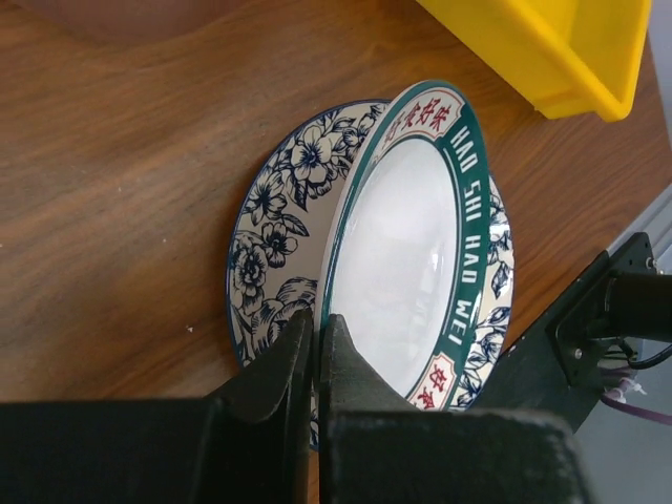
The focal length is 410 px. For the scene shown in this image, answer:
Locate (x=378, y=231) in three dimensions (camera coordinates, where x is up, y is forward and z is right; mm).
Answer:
(12, 197, 17)

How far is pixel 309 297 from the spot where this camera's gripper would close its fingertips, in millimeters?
84

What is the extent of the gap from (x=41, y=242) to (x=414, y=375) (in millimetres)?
205

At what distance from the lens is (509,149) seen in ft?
1.120

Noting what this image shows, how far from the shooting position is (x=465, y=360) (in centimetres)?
27.8

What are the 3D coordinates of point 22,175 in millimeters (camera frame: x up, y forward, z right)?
(34, 172, -136)

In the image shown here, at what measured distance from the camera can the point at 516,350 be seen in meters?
0.345

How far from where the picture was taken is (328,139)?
0.751ft

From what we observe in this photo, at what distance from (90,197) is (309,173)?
10.7 centimetres

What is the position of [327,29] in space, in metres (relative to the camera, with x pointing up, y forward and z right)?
(0.138, 0.248, -0.010)

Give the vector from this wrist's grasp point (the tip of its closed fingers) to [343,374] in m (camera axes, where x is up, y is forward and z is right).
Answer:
(-0.002, -0.059, 0.008)

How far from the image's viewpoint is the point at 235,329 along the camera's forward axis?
0.643 feet

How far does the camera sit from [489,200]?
10.72 inches

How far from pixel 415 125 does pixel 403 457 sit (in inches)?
7.09

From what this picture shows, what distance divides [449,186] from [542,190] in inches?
6.47

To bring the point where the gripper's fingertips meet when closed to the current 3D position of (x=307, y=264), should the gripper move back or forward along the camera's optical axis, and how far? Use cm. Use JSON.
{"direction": "forward", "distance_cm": 8.4}

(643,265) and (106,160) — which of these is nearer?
(106,160)

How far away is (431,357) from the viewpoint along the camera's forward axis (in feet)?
0.863

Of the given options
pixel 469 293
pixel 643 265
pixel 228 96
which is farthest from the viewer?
pixel 643 265

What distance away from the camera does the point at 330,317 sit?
0.133m

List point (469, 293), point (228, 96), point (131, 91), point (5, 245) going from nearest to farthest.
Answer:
1. point (5, 245)
2. point (131, 91)
3. point (228, 96)
4. point (469, 293)

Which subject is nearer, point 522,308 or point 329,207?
point 329,207

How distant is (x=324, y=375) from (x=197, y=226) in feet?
0.475

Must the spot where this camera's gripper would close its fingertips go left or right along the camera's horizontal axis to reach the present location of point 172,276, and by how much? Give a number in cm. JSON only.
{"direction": "left", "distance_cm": 7.7}

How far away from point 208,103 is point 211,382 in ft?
0.479

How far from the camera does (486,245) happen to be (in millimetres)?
284

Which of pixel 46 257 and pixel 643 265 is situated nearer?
pixel 46 257
